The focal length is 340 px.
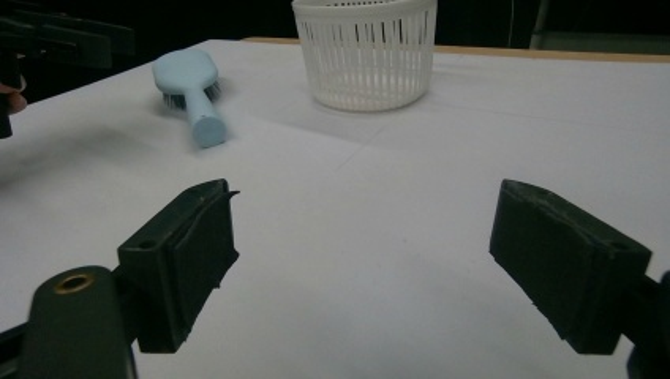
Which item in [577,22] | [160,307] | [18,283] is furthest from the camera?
[577,22]

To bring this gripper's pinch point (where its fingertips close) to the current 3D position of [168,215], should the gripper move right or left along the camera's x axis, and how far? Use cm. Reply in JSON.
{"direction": "left", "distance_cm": 4.5}

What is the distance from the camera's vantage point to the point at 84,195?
0.902 ft

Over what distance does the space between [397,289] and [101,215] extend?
0.218m

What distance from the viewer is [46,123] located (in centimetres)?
41.5

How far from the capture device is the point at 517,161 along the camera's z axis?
0.237 meters

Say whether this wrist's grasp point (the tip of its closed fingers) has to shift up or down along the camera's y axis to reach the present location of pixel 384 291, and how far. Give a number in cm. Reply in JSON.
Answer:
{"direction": "down", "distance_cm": 4.3}

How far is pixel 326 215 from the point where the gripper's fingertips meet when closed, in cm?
10.7

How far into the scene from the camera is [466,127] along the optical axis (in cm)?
28.4

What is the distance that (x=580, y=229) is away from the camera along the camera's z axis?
0.072 meters

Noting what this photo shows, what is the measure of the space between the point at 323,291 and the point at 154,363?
8.2 cm

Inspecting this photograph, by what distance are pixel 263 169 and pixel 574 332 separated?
0.230 m

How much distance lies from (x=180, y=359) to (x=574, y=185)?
23.8cm

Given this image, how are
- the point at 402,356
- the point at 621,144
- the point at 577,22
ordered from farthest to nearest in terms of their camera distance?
the point at 577,22
the point at 621,144
the point at 402,356

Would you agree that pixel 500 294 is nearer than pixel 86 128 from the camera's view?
Yes

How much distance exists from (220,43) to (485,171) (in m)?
0.588

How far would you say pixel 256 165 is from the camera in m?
0.279

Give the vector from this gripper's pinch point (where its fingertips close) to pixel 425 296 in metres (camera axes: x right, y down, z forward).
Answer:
(0.034, 0.044, 0.050)

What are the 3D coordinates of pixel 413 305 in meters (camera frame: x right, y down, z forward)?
(0.037, 0.054, 0.159)

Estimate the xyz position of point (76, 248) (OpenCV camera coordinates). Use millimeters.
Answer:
(-168, 39, 222)

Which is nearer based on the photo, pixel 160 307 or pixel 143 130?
pixel 160 307

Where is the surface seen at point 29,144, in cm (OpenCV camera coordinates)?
(-33.2, -4.9, 37.1)

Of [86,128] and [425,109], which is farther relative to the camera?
[86,128]

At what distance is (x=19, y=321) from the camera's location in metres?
0.179

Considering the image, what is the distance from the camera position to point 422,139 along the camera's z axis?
27.7 cm

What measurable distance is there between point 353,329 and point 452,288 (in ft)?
0.169

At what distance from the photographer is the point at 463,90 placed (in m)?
0.344
